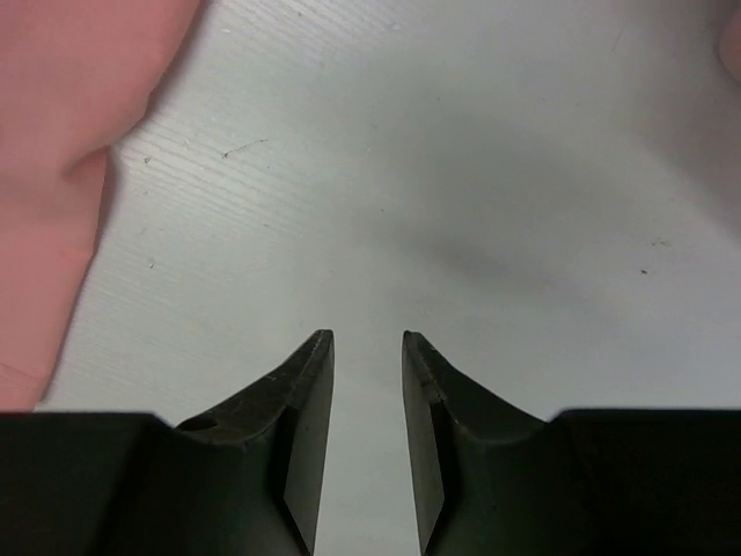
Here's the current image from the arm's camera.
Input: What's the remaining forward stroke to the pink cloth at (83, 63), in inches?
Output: about 3.8 inches
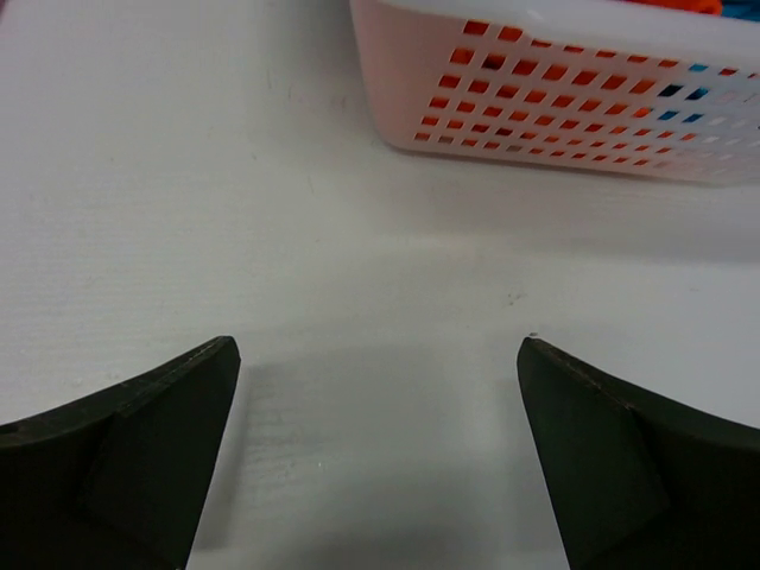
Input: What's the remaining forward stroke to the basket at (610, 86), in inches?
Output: about 2.7 inches
